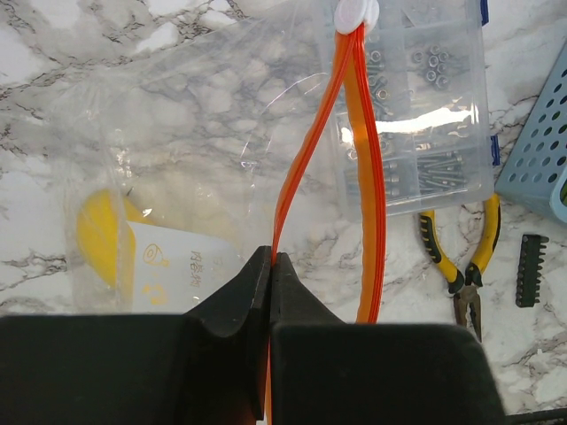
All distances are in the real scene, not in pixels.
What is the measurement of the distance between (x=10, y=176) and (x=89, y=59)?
12.6 cm

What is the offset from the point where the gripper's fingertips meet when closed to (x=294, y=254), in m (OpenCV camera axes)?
(0.015, 0.018, 0.188)

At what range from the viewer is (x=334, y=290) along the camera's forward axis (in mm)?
346

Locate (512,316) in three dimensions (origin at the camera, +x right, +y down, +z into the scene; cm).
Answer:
(24.3, 10.7, 36.8)

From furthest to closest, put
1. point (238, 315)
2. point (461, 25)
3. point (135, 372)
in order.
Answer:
point (461, 25) → point (238, 315) → point (135, 372)

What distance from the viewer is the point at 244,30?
30.6cm

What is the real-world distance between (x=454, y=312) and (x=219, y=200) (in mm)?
268

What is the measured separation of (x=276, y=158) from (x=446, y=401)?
304 mm

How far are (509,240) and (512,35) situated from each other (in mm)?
200

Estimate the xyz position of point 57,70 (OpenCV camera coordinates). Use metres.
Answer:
(-0.198, -0.127, 0.297)

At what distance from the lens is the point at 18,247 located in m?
0.315

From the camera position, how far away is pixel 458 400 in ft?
0.092

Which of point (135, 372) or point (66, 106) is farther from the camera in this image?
point (66, 106)

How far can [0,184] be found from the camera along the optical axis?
12.05 inches

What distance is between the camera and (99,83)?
11.88 inches

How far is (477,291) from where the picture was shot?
14.18 inches

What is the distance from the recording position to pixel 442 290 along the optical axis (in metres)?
0.357

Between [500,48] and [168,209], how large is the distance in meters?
0.349

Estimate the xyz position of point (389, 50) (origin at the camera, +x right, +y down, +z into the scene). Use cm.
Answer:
(9.4, -15.1, 31.2)

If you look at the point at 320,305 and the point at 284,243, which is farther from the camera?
the point at 284,243

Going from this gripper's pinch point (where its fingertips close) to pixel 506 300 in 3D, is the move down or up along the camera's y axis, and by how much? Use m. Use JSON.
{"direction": "down", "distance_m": 0.070}

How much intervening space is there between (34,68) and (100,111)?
0.208 feet

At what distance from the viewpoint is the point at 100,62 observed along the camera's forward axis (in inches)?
11.79

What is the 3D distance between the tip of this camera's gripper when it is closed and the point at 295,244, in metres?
0.188

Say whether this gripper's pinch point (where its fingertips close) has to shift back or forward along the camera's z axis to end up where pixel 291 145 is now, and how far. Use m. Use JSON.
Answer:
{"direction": "forward", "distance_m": 0.174}

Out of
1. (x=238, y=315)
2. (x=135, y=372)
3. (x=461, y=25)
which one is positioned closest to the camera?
(x=135, y=372)
